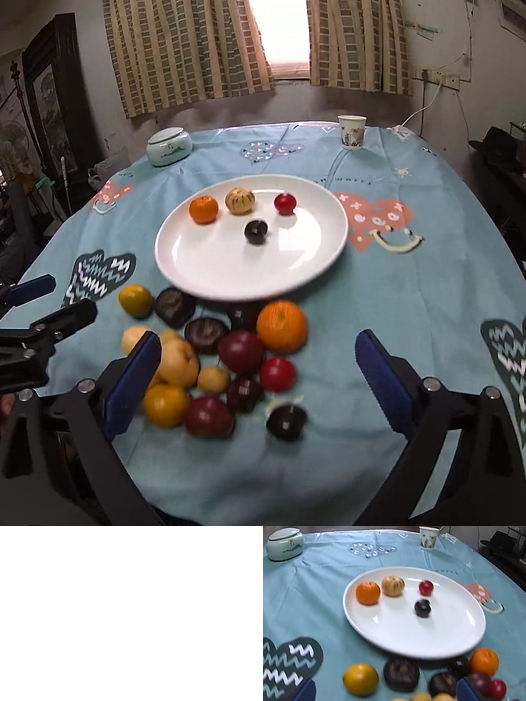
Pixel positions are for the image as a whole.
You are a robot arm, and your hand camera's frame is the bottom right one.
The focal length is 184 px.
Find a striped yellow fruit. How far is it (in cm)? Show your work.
Pixel: (393, 586)
Edge pixels: (393, 575), (393, 597)
Size in pixels = 597 − 575 = 22 px
Physical size ≈ 4.5 cm
Depth = focal length × physical size / size in pixels = 184 × 4.5 / 22 = 37.6 cm
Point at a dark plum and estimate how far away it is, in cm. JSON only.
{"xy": [422, 608], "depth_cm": 31.7}
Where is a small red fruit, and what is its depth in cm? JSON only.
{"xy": [426, 587], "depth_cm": 36.5}
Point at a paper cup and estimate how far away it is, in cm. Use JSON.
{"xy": [428, 538], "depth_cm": 59.4}
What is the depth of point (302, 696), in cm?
9.1
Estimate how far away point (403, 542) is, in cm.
65.6
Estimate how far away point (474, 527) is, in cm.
119.7
